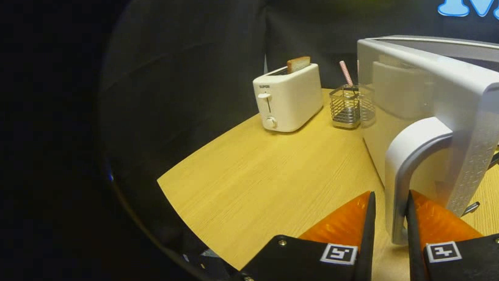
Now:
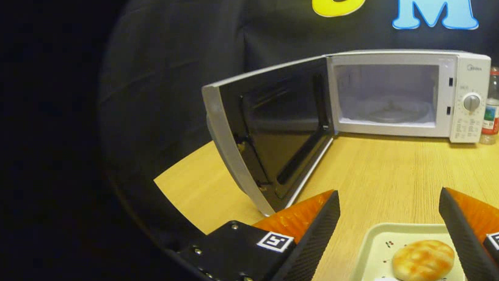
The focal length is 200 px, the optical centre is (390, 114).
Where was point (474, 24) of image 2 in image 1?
out of view
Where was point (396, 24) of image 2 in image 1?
[442, 10]
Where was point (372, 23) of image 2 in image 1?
[415, 7]
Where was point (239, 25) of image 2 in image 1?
[262, 4]
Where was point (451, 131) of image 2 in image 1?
out of view
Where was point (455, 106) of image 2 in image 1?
out of view
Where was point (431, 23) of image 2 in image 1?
[481, 13]
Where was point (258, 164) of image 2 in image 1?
moved
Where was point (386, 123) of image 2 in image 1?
hidden
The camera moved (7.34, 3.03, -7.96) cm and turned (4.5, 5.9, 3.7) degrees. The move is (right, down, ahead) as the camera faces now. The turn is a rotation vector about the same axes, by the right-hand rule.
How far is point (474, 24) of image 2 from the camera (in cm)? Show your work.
Same point in image 1: out of view, so can't triangulate
Depth by eye ≈ 66.6 cm
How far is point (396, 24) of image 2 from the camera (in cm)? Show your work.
Same point in image 1: (442, 10)
Lens distortion: too large to triangulate
Depth by eye ≈ 74.6 cm
